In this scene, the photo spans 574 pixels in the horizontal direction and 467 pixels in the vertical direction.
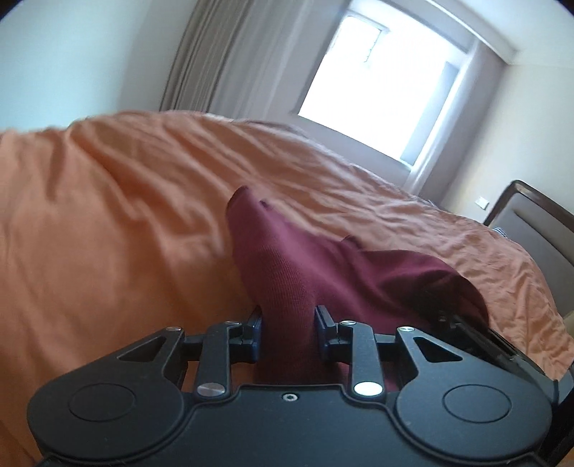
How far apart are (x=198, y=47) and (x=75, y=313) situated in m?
2.88

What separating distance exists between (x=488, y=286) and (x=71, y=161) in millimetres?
875

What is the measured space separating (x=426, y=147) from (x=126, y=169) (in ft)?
9.53

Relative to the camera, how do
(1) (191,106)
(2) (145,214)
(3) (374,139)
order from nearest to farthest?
(2) (145,214) < (1) (191,106) < (3) (374,139)

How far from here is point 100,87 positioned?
4.271ft

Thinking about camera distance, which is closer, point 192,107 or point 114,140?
point 114,140

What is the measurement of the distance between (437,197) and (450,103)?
1.07 meters

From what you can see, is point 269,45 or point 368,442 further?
point 269,45

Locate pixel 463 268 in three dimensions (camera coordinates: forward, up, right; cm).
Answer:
(58.0, -5.2, 43.5)

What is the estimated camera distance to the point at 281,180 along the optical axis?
532mm

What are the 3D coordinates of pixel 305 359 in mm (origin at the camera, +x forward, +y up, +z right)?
(124, -54, 7)

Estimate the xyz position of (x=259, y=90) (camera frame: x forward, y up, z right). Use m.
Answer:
(2.279, 1.515, -0.300)

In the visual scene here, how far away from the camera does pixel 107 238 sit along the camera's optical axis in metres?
0.21

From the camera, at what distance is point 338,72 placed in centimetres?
242.2

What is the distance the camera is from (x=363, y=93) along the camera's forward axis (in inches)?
99.77

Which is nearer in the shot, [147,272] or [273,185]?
[147,272]

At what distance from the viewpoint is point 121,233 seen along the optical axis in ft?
0.74

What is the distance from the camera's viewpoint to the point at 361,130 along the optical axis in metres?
2.74

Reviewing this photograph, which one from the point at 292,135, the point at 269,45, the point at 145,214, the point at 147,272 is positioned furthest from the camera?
the point at 269,45

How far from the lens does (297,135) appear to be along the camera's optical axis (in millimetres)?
725

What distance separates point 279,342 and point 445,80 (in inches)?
136.12

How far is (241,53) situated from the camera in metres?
2.09

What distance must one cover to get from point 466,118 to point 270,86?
6.832 feet
